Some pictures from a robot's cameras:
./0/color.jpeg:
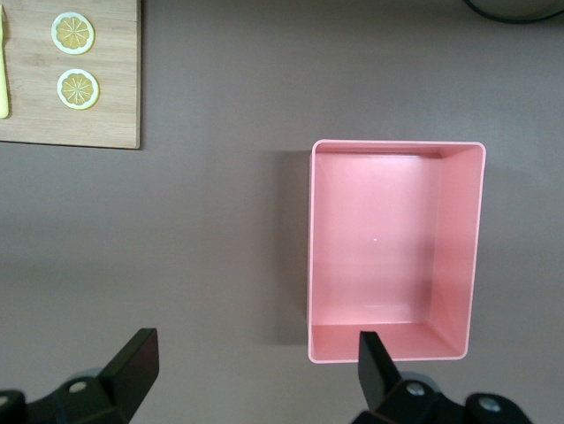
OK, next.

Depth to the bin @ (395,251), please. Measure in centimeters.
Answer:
The bin @ (395,251) is at a depth of 58.3 centimetres.
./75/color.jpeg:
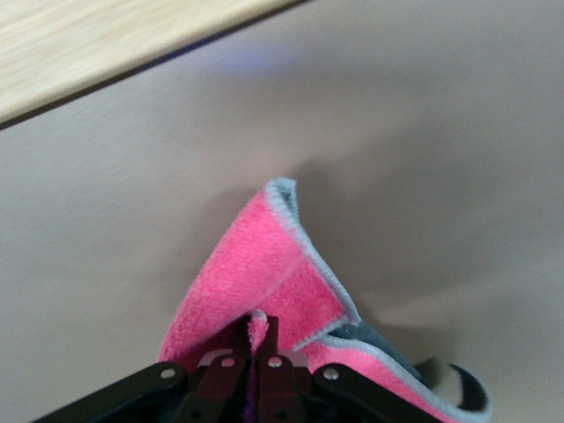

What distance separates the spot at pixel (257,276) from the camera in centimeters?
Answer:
The range from the camera to the spot at pixel (257,276) is 13.7 centimetres.
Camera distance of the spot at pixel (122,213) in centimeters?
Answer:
The camera sees the spot at pixel (122,213) at a depth of 16.1 centimetres.
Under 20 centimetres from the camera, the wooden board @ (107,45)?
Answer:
yes
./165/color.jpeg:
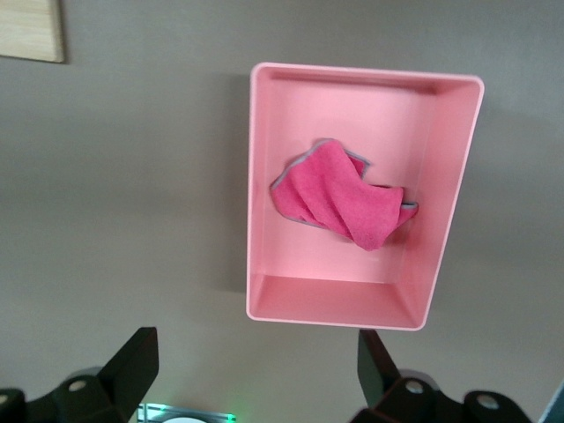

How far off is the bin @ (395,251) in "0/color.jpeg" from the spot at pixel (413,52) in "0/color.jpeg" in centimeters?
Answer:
The distance from the spot at pixel (413,52) in "0/color.jpeg" to the bin @ (395,251) in "0/color.jpeg" is 32.5 centimetres.
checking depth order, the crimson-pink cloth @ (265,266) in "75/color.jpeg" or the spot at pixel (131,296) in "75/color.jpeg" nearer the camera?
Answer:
For the crimson-pink cloth @ (265,266) in "75/color.jpeg" versus the spot at pixel (131,296) in "75/color.jpeg", closer to the camera is the crimson-pink cloth @ (265,266) in "75/color.jpeg".
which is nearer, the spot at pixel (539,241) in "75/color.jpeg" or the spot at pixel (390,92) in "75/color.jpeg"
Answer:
Of the spot at pixel (539,241) in "75/color.jpeg" and the spot at pixel (390,92) in "75/color.jpeg", the lower depth value goes to the spot at pixel (390,92) in "75/color.jpeg".
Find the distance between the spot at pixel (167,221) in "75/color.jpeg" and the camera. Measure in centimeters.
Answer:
The spot at pixel (167,221) in "75/color.jpeg" sits 16.4 centimetres from the camera.
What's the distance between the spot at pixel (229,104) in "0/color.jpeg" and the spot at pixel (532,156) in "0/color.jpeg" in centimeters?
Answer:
The vector from the spot at pixel (229,104) in "0/color.jpeg" to the spot at pixel (532,156) in "0/color.jpeg" has a length of 51.4 centimetres.
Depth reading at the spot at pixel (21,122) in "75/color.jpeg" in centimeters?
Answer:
The distance from the camera to the spot at pixel (21,122) in "75/color.jpeg" comes out to 14.2 centimetres.
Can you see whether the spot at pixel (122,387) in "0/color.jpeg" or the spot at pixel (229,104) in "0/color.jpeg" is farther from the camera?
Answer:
Between the spot at pixel (122,387) in "0/color.jpeg" and the spot at pixel (229,104) in "0/color.jpeg", the one lying at greater depth is the spot at pixel (229,104) in "0/color.jpeg".
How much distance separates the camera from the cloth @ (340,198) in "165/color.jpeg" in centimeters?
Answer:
The distance from the camera to the cloth @ (340,198) in "165/color.jpeg" is 46.0 centimetres.
